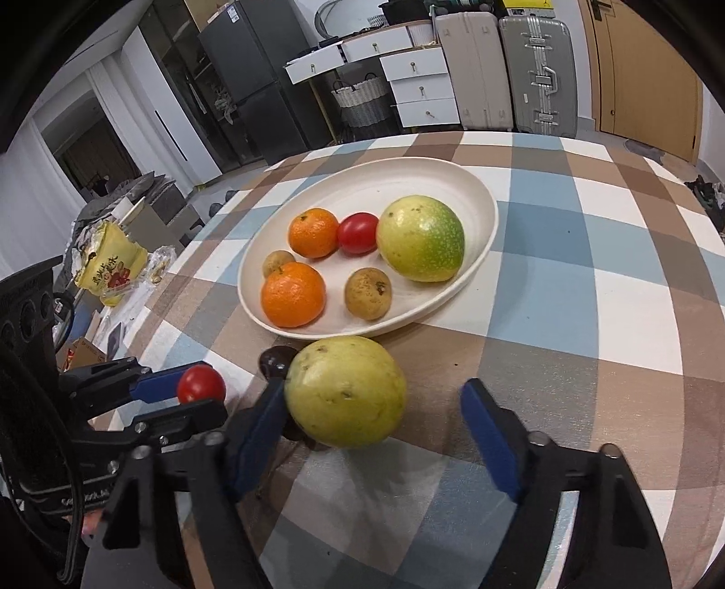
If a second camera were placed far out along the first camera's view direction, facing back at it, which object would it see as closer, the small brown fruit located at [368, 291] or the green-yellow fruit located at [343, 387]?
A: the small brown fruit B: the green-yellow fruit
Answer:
A
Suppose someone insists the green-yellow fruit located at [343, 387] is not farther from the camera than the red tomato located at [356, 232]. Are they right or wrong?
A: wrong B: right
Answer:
B
